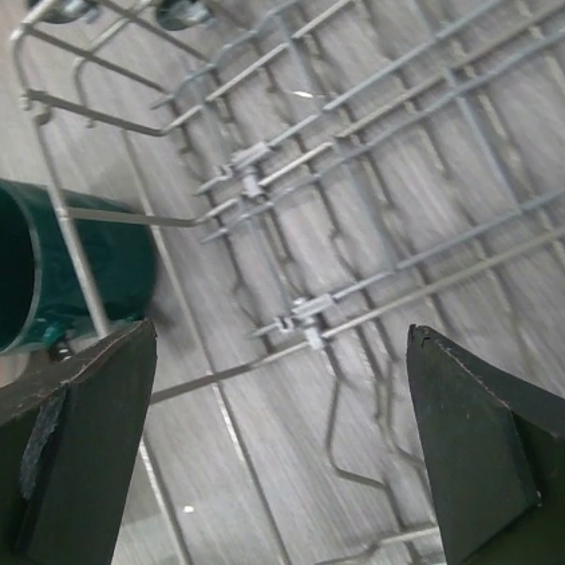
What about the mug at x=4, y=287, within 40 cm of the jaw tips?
Yes.

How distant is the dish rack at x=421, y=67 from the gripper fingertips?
Around 15.8 cm, I'd say.

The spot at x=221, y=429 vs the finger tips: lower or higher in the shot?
In the shot, the spot at x=221, y=429 appears lower than the finger tips.

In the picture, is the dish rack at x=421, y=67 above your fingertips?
Yes.

